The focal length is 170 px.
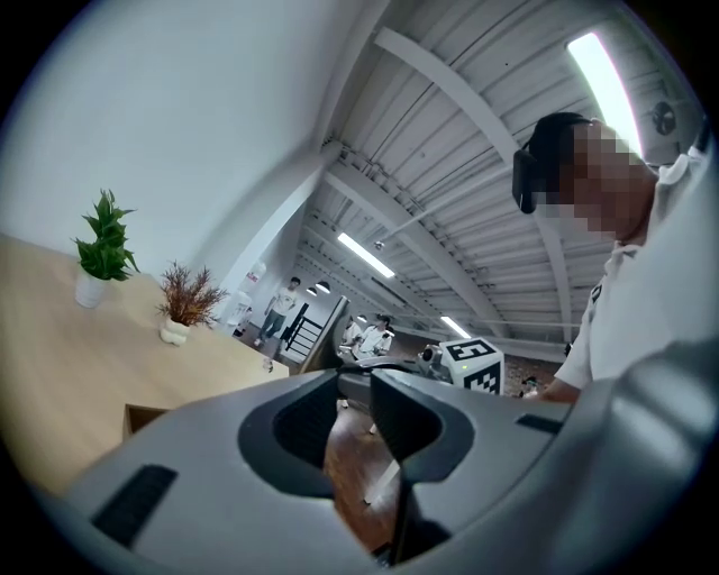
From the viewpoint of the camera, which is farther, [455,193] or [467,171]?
[455,193]

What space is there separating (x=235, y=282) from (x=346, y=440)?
83.58 inches

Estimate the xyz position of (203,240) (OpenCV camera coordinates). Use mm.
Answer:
(-1159, -354, 1005)

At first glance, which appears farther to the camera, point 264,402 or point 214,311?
point 214,311

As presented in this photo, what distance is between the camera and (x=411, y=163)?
1.581 metres

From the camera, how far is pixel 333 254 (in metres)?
4.336

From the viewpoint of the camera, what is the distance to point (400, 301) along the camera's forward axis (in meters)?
4.672

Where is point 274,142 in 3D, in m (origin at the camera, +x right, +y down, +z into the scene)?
(-0.624, -1.105, 0.977)

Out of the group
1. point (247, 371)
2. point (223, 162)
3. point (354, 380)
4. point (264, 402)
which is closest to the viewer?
point (264, 402)

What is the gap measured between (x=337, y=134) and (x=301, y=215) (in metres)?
1.658

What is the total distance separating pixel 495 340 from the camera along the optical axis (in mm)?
3459

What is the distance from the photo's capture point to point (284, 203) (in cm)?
146.1

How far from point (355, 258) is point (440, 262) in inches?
82.91

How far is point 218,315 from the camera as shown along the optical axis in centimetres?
143.8

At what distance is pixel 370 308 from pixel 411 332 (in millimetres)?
1485

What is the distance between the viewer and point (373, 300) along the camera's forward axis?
474.7 cm

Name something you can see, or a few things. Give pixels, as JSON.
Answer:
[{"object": "green potted plant", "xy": [102, 249]}, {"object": "dried plant", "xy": [184, 304]}]

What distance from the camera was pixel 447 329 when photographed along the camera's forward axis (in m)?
4.619
